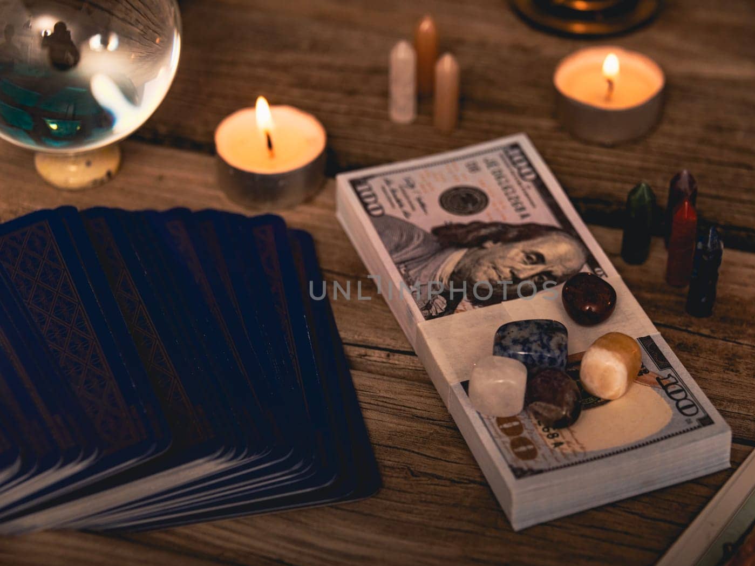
Say which is nearer to the lens: the lit tea light candle at pixel 609,94 or the cream colored stone at pixel 611,366. Answer: cream colored stone
Say which is nearer to the lens: the white tumbled stone at pixel 497,386 or the surface at 501,4. Answer: white tumbled stone at pixel 497,386
Say which is nearer to the lens: the blue sodalite stone at pixel 533,343 or the surface at 689,112. Answer: blue sodalite stone at pixel 533,343
How far is the one hundred dollar bill at pixel 509,273 from me, looking through this camera (centimetres)? Answer: 46.1
What's the distance from my viewpoint to the surface at 80,295 (centimetres)? Answer: 44.8
For this image, determine the depth of the surface at 205,343. Measure in centimetres. Answer: 43.9
Distance of the surface at 80,295 relative to the white tumbled stone at pixel 497,386 (centimetres)? Answer: 13.8
